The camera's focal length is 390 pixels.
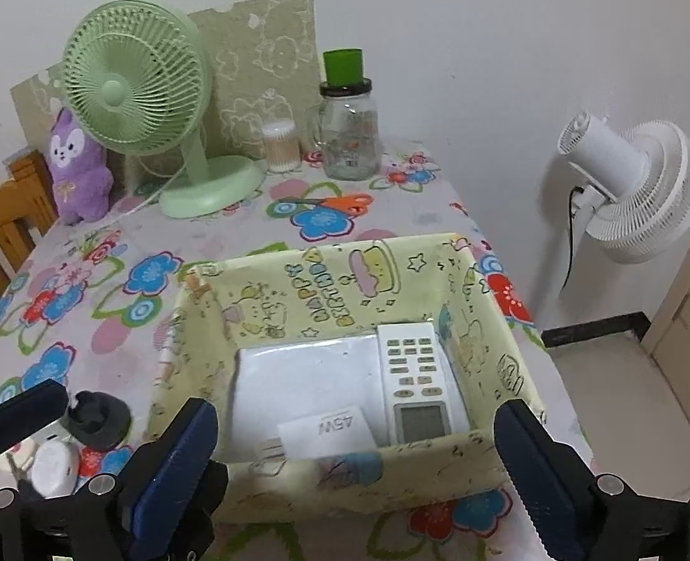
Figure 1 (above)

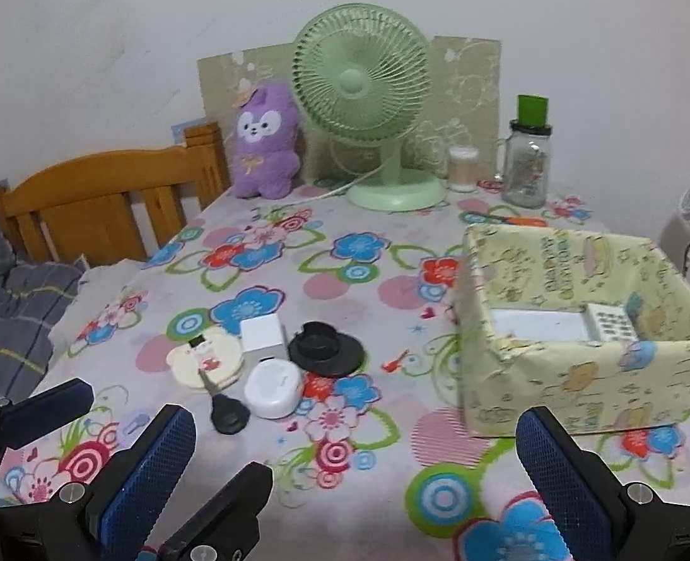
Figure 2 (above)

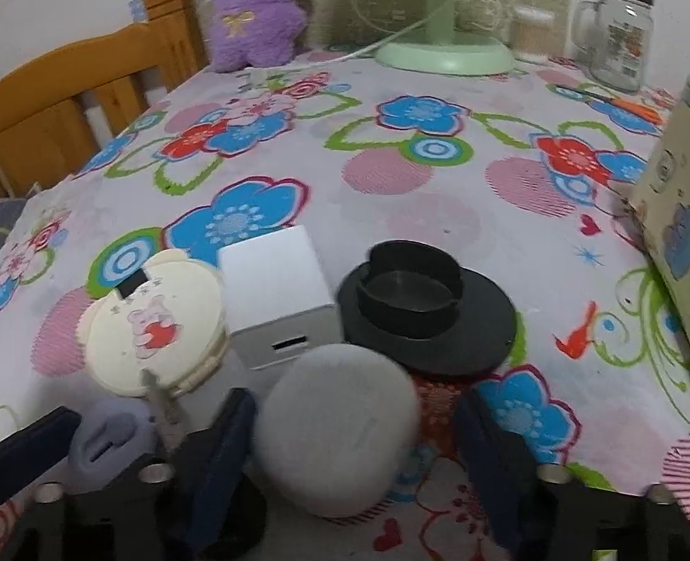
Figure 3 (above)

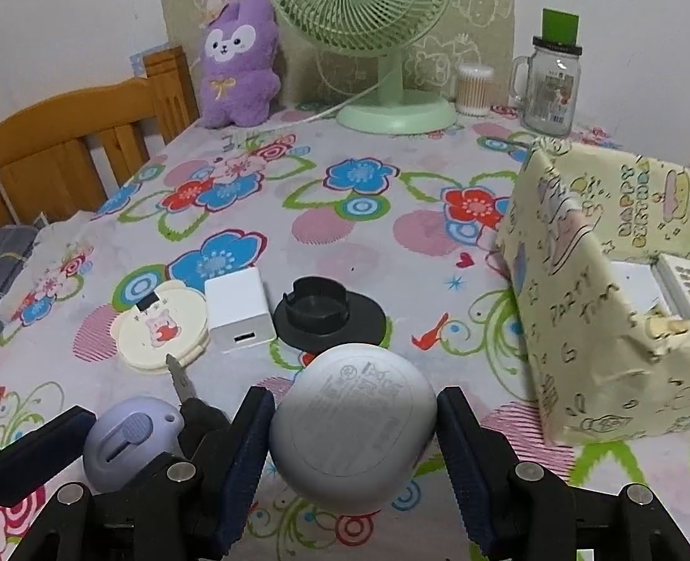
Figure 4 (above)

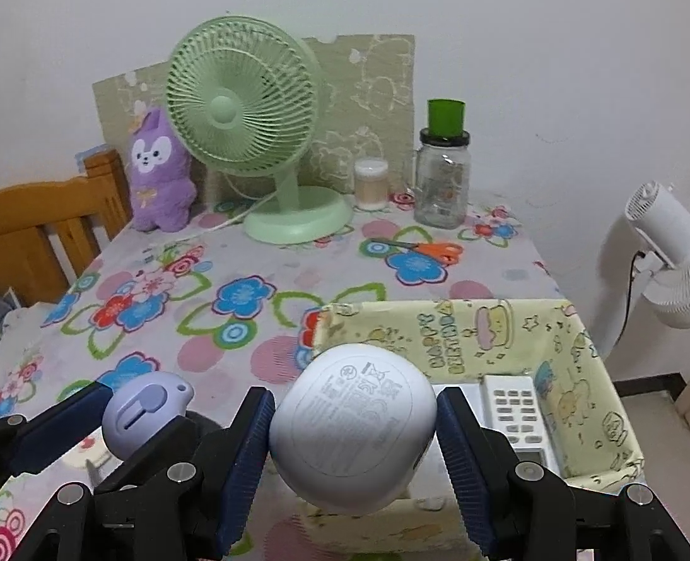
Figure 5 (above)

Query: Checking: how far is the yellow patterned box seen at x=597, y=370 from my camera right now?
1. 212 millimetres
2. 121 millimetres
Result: 1.
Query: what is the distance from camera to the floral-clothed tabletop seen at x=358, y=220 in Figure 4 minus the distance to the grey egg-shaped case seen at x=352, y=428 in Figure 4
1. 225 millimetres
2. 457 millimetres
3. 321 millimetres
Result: 1.
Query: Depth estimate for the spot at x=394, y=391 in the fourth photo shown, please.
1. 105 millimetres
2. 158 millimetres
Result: 1.
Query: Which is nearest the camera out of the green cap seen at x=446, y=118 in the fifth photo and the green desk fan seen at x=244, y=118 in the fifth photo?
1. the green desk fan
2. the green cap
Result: 1.
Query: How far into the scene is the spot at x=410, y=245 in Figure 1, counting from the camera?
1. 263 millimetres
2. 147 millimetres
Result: 1.
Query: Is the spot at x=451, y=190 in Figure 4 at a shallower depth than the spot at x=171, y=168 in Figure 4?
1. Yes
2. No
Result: 1.
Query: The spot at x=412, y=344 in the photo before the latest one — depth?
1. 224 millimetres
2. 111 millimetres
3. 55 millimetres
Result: 1.
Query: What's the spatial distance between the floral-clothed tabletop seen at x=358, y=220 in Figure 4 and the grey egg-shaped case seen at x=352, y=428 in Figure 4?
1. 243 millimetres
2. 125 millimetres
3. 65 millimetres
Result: 1.
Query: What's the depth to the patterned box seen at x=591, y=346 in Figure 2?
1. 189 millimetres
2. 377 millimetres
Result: 1.
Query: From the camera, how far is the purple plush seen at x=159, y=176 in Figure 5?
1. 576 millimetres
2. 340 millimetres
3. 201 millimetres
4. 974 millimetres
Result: 1.
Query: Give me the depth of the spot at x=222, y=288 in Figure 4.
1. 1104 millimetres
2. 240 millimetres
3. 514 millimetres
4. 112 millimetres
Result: 2.
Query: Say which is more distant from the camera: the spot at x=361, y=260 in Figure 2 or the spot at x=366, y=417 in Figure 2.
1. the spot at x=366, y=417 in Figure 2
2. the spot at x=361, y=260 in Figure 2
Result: 2.
